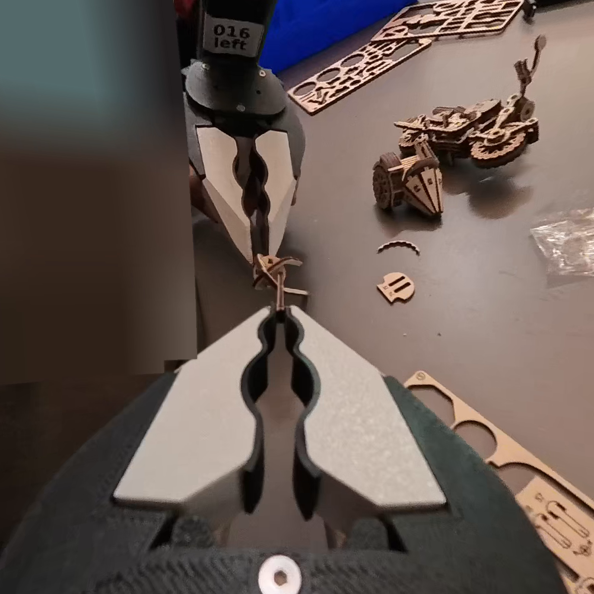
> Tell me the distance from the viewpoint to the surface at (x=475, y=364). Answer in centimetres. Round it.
Maybe 21 centimetres.
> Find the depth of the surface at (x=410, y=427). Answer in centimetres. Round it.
Depth: 8 centimetres.
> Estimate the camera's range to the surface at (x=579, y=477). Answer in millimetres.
The surface at (x=579, y=477) sits about 164 millimetres away.
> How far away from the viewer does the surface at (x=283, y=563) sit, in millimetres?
47 millimetres or so.
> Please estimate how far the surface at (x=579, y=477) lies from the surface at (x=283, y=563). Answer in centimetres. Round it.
approx 19 centimetres
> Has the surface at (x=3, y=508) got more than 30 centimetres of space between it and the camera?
no
